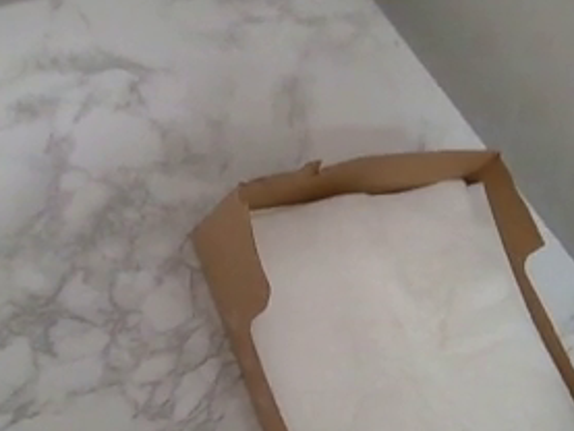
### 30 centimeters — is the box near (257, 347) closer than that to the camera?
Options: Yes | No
No

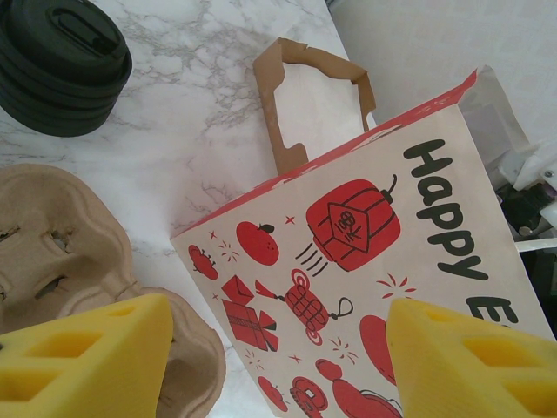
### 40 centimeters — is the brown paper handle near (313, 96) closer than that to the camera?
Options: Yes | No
No

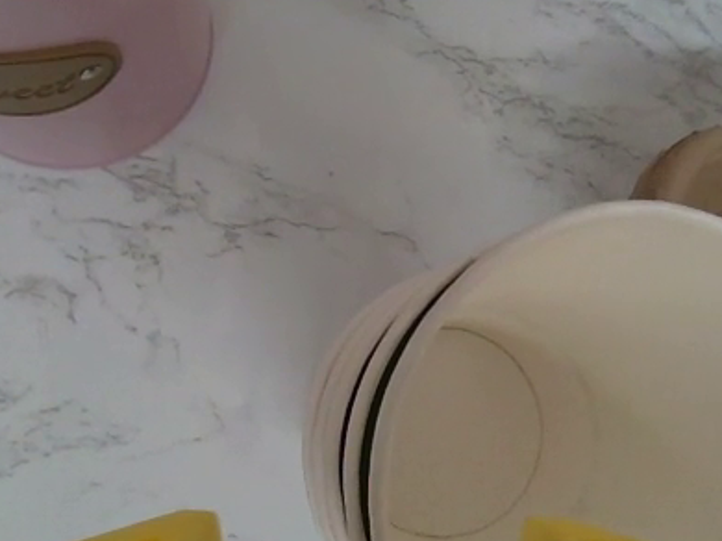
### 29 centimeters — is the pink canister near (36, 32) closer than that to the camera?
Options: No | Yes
Yes

